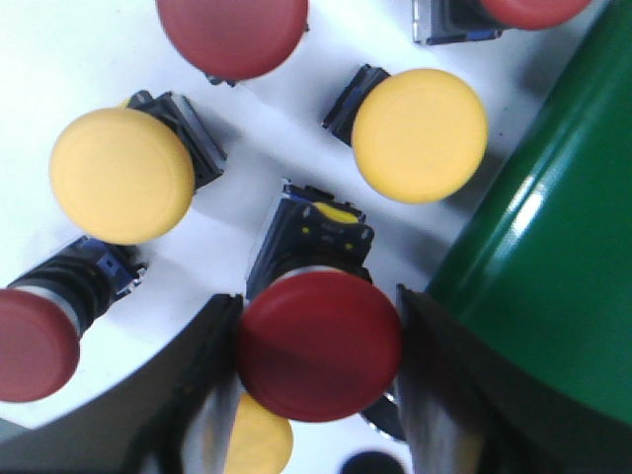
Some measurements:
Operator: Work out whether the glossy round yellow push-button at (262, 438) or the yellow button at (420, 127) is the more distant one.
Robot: The glossy round yellow push-button.
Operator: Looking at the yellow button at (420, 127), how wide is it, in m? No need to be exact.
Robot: About 0.04 m.
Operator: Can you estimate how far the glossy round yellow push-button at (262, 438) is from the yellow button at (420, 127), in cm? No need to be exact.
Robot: About 11 cm.
